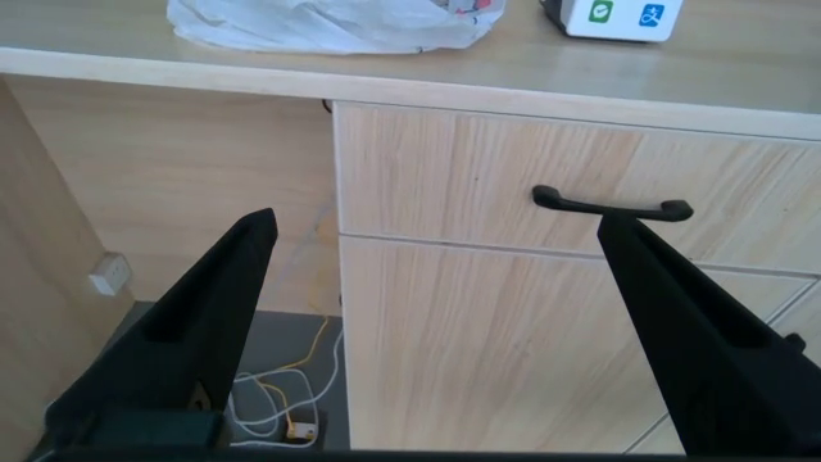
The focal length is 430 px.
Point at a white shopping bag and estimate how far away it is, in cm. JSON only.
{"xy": [300, 26], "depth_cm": 27.4}
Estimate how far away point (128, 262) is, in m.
1.213
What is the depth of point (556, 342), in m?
0.466
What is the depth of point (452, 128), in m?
0.298
